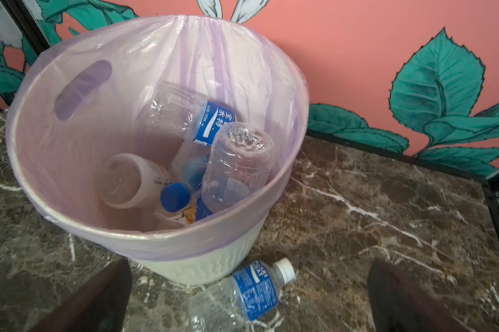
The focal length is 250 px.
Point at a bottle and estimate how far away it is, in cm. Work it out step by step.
Location: (241, 298)
Edges: (191, 327), (293, 269)
Span in pixels = sqrt((293 - 191)**2 + (327 - 269)**2) = 117 px
Actual span ~ 17.3 cm
Distance from the camera = focal length * actual span / span in pixels = 250 * 17.3 / 117 = 37.0 cm
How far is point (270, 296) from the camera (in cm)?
35.1
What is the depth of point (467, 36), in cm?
39.9
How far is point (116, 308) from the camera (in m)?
0.086
